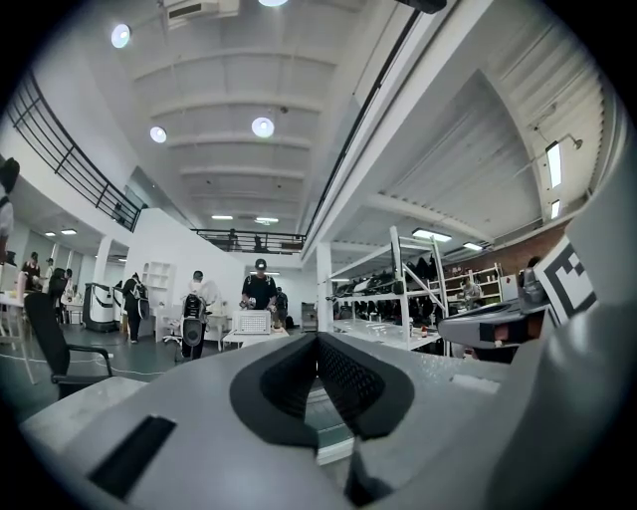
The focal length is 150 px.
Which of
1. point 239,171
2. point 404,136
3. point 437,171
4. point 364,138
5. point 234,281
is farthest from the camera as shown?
point 239,171

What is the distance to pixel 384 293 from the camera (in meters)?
1.420

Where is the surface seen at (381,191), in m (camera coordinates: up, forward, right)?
(1.009, 2.123, 0.982)

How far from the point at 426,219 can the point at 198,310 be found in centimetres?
429.0

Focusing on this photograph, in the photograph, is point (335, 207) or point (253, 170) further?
point (253, 170)

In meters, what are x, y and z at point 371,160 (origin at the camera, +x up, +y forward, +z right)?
(0.966, 1.318, 0.538)

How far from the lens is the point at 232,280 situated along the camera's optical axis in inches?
127.79

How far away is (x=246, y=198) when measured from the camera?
18.541 feet

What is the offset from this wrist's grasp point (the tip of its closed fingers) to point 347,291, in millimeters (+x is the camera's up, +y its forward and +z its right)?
(-454, 2045, 427)

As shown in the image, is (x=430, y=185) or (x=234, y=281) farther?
(x=234, y=281)

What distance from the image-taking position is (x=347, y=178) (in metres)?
1.819

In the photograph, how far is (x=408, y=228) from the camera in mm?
3188

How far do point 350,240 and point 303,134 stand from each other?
343.1 centimetres

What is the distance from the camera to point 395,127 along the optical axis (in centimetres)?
94.3

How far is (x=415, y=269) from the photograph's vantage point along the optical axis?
1.588m

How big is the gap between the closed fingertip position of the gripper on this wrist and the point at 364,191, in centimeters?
189.8

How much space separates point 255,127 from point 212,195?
392.8 cm

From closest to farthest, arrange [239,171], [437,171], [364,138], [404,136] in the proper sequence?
[404,136], [364,138], [437,171], [239,171]

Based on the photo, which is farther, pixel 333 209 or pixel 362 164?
pixel 333 209

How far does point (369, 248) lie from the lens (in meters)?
4.069

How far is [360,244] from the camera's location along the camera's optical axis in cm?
404.2

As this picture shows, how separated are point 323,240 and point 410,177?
196.5 centimetres

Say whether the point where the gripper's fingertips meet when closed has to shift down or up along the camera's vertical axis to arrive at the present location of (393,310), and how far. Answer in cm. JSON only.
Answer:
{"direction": "down", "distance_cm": 71.1}

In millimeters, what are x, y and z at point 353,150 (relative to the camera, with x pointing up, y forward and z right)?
(1180, 1451, 396)

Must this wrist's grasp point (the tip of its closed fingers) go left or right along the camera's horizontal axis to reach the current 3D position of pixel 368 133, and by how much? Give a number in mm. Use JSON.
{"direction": "right", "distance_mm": 497}

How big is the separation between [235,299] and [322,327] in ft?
6.811

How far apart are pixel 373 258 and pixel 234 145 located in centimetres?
511.9
